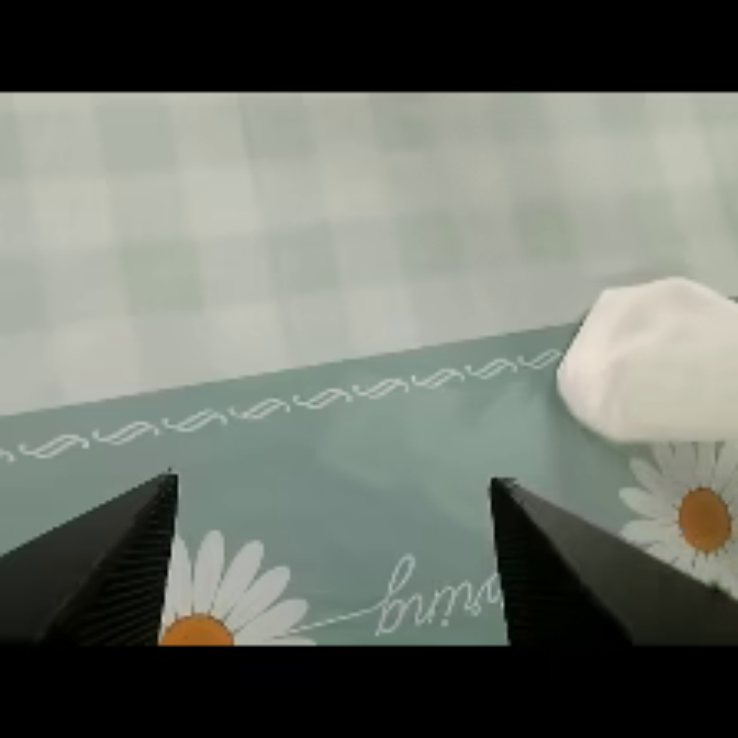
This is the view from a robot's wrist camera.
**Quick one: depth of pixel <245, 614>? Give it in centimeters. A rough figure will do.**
Maybe 39 centimeters.

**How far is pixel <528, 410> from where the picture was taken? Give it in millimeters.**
The depth is 459 millimeters.

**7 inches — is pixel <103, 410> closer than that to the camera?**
No.

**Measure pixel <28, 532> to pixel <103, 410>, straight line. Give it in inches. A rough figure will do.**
I get 3 inches.

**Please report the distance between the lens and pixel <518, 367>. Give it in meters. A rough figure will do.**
Approximately 0.46 meters.

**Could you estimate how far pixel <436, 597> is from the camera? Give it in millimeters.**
424 millimeters.

